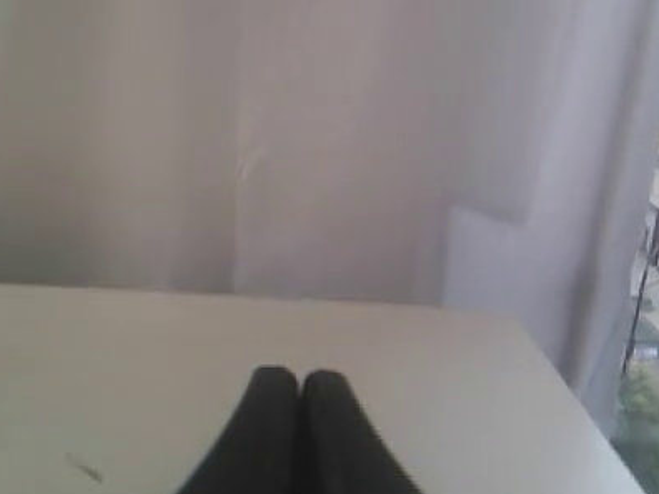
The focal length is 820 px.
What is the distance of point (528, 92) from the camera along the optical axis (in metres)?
0.797

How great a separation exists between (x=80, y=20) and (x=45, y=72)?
0.191ft

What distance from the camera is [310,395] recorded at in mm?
95

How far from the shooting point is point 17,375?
59.7 cm

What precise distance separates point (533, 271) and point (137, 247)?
15.99 inches

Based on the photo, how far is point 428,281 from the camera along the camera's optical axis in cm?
84.5

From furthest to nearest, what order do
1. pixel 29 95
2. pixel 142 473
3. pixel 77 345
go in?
1. pixel 29 95
2. pixel 77 345
3. pixel 142 473

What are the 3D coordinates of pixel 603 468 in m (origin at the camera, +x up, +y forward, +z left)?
(-0.144, 0.557, -0.179)

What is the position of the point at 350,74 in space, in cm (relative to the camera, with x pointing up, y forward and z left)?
(16.2, 76.1, -1.9)

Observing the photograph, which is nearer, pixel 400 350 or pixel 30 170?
pixel 400 350

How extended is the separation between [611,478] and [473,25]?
0.417m

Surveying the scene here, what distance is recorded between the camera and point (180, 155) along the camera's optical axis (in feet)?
2.525

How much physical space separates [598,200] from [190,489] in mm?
827

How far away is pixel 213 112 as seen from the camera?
759 mm

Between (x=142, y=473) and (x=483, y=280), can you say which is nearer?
(x=142, y=473)

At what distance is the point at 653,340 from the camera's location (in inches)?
97.65

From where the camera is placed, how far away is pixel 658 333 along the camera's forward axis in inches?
98.88

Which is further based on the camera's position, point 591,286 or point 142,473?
point 591,286

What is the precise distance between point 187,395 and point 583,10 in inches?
19.88

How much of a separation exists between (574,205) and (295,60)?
12.81 inches

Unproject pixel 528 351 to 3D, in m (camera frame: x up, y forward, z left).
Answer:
(-0.088, 0.706, -0.167)

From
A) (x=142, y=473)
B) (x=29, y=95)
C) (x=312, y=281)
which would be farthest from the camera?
(x=312, y=281)

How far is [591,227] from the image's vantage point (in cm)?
85.8
